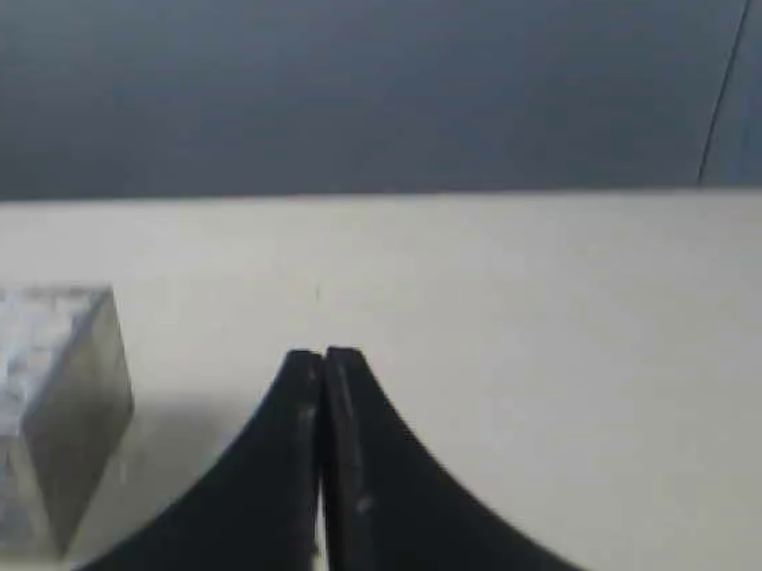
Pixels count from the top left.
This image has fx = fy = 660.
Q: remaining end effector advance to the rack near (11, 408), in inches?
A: roughly 6.1 in
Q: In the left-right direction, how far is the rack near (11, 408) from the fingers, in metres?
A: left: 0.140 m
